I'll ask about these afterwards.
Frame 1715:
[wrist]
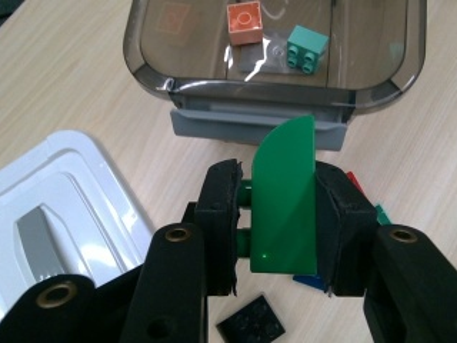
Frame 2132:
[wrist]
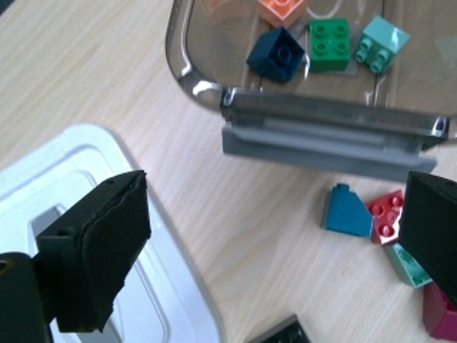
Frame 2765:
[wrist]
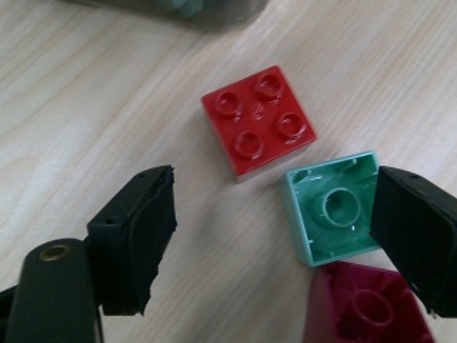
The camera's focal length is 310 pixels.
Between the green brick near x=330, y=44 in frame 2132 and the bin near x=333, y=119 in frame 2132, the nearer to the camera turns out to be the bin.
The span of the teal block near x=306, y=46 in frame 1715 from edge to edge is 3.2 centimeters.
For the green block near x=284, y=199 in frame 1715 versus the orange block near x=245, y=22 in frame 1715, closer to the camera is the green block.
